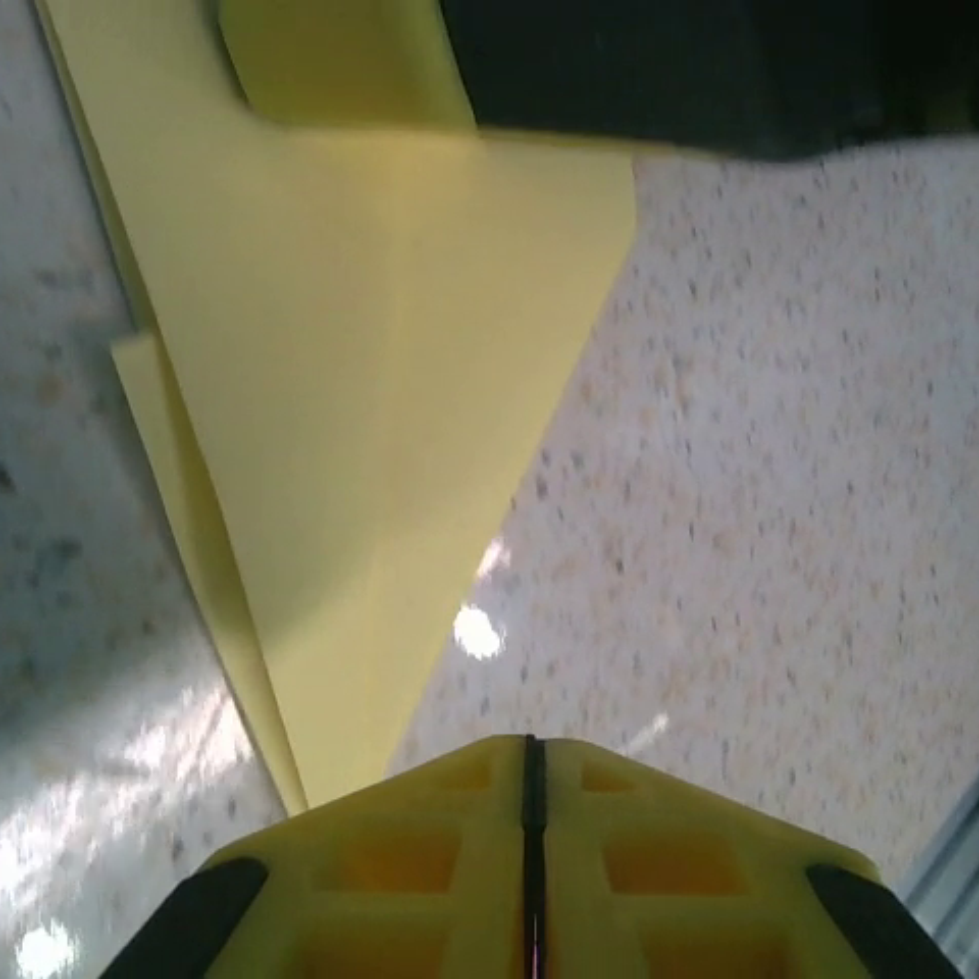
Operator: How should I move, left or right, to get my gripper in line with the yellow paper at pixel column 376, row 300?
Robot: The answer is left.
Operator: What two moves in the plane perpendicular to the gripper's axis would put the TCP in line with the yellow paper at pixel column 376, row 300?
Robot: Move the gripper 1.0 in left and 1.7 in up.
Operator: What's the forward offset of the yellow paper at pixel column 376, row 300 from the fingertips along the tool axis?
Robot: 2.3 in.
